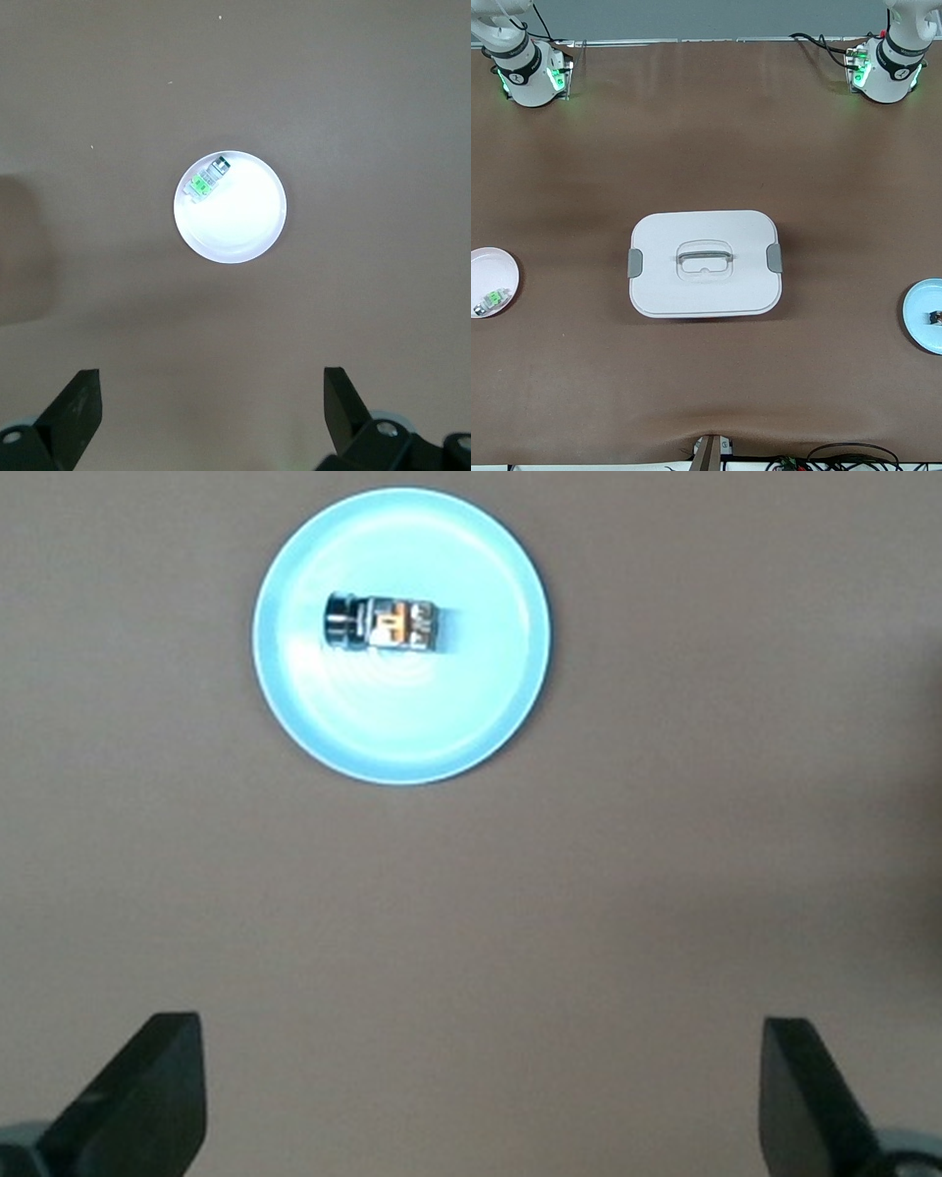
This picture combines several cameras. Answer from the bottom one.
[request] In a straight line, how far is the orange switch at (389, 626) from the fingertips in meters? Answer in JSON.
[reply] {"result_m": 0.433}
